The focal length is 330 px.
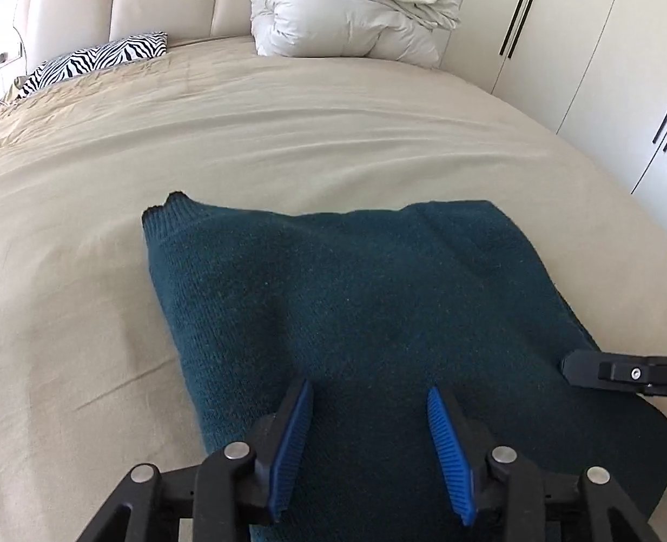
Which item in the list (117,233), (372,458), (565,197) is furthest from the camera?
(565,197)

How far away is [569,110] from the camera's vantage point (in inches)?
48.94

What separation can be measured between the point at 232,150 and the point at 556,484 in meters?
0.366

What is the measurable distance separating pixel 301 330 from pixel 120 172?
0.279 meters

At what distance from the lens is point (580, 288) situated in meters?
0.258

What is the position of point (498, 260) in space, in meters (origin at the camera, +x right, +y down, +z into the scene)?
(0.112, -0.009, 0.207)

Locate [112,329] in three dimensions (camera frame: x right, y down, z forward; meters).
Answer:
(-0.126, 0.029, 0.157)

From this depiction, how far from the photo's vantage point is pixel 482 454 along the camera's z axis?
68 mm

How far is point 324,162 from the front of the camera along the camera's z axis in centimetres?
33.1

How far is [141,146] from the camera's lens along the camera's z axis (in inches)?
12.73

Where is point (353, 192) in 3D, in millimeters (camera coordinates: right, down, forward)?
(17, -70, 294)

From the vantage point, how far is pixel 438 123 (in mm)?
504

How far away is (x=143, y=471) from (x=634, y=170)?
178.6 centimetres

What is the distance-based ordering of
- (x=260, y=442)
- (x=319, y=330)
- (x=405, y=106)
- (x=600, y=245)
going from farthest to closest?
(x=405, y=106), (x=600, y=245), (x=319, y=330), (x=260, y=442)

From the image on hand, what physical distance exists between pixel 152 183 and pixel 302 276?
20.6cm

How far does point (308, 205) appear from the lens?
0.267 metres

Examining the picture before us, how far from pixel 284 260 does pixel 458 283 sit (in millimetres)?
97

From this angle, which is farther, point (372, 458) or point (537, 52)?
point (537, 52)

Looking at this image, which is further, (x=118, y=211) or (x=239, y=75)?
(x=239, y=75)

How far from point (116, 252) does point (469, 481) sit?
0.239 metres

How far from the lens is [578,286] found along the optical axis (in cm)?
26.0

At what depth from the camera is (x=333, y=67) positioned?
73.3cm

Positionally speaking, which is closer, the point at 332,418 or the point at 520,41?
the point at 332,418
